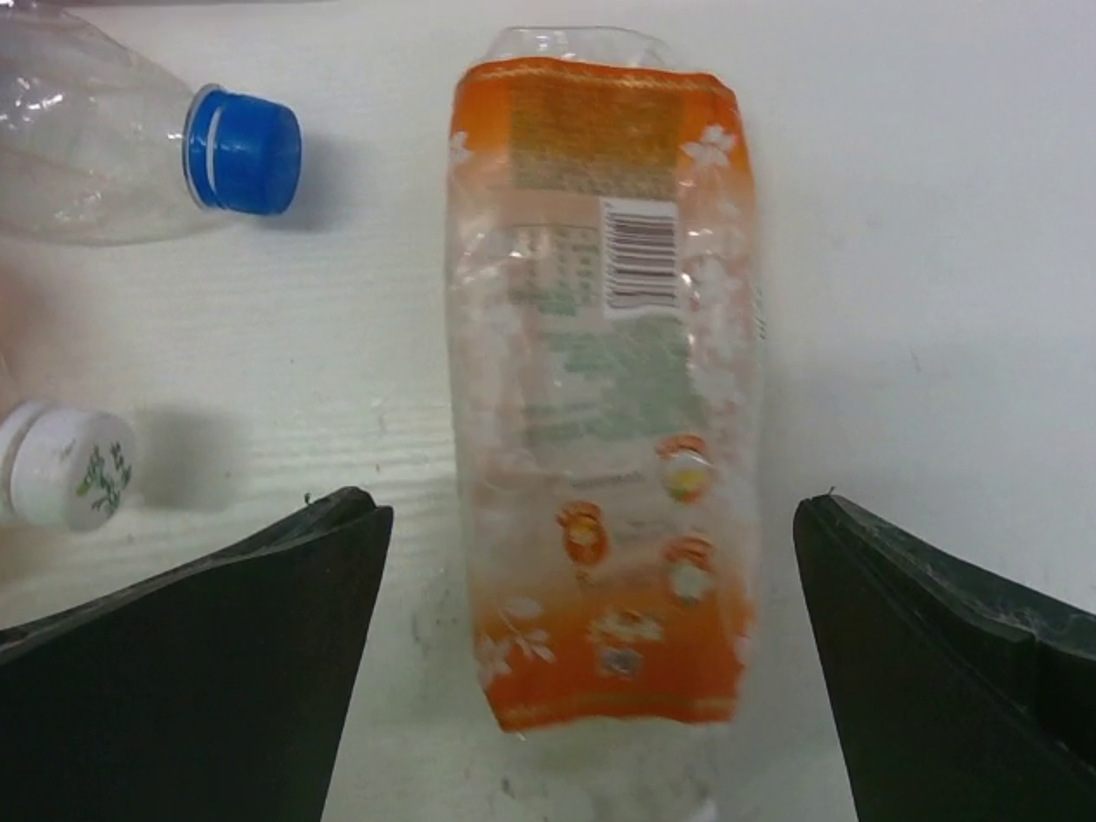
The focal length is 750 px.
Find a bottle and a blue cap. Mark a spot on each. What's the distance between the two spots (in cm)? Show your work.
Bottle: pixel (45, 139), depth ~ 18.6 cm
Blue cap: pixel (244, 139), depth ~ 18.7 cm
Offset across the image ~ 5.0 cm
Depth offset = 18.7 - 18.6 = 0.1 cm
Total distance = sqrt(offset across the image**2 + depth offset**2) = sqrt(5.0**2 + 0.1**2) = 5.0 cm
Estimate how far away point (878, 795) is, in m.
0.11
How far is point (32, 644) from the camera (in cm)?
7.1
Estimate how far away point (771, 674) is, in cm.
22.0
